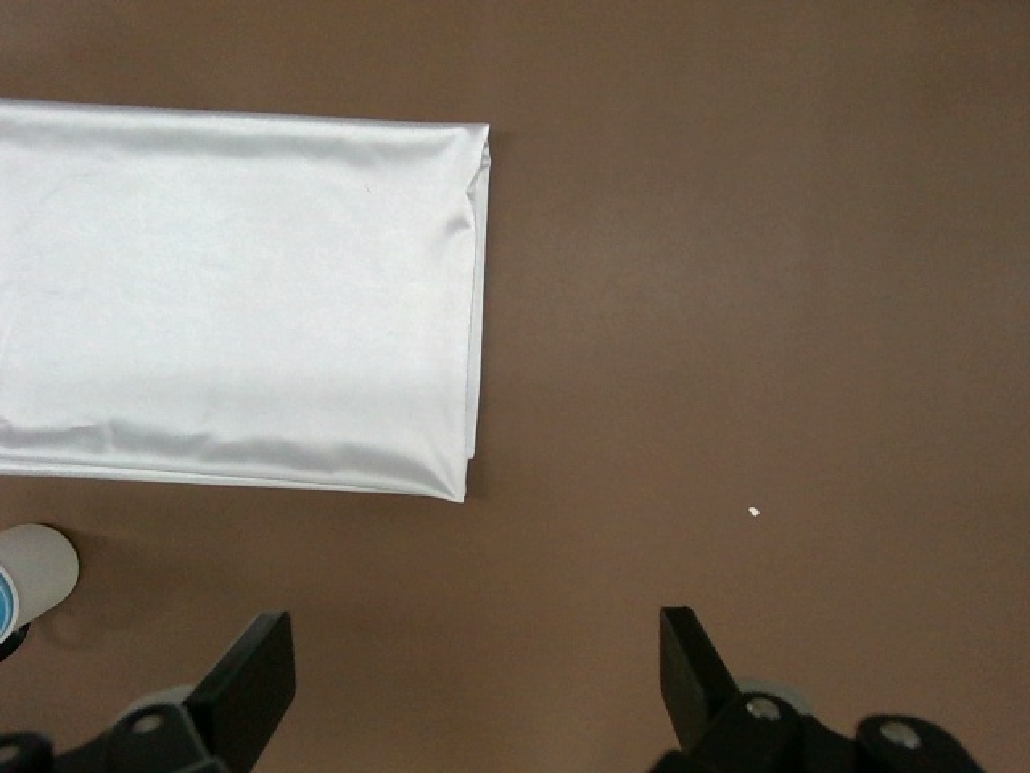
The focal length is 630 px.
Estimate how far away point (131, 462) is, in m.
0.599
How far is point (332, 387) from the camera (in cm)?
59.5
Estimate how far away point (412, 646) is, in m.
0.628
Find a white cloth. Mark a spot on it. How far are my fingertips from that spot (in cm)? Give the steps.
Where the fingertips would meet: at (477, 616), depth: about 16.4 cm
White cloth: at (242, 293), depth: about 58.9 cm
Ahead = object depth - fingertip depth = 58.9 - 16.4 = 42.5 cm
Right of the fingertips: about -25.2 cm
Down from the fingertips: about -15.0 cm
Total distance = sqrt(ahead^2 + right^2 + down^2) = sqrt(42.5^2 + (-25.2)^2 + (-15.0)^2) = 51.6 cm
